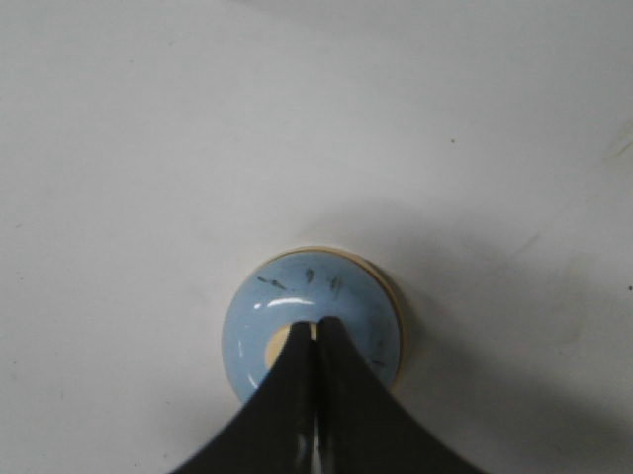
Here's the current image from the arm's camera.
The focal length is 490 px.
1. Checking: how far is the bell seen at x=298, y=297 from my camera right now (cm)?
14.7
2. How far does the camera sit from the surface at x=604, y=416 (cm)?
17.1
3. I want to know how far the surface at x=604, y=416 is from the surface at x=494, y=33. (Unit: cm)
14.3
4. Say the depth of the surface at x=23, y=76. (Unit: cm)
20.4
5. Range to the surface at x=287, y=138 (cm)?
18.9
